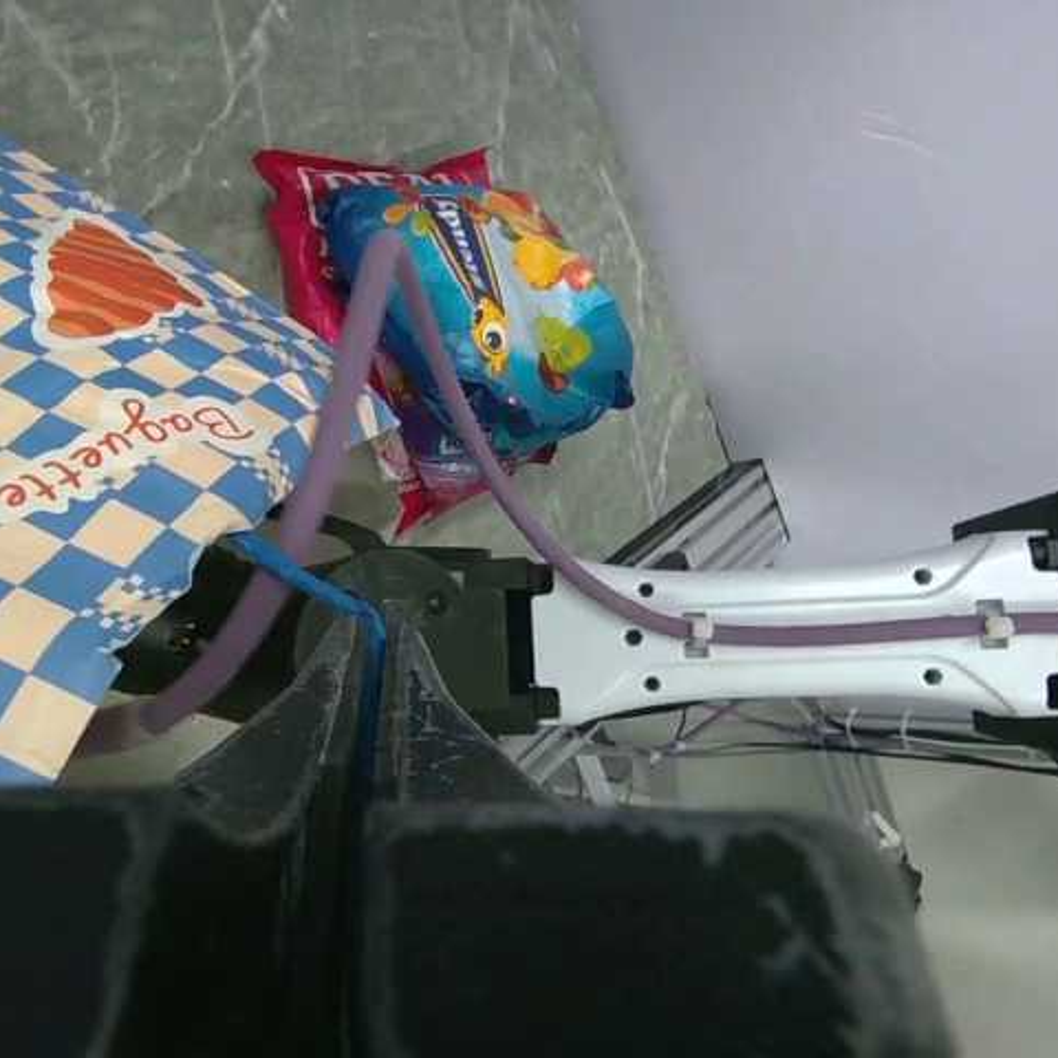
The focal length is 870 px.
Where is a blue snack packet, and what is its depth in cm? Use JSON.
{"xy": [536, 336], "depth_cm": 51.8}
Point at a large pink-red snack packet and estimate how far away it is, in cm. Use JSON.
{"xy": [300, 177], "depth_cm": 50.3}
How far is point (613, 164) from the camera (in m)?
0.789
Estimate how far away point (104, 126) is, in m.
0.475
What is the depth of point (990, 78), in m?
0.634
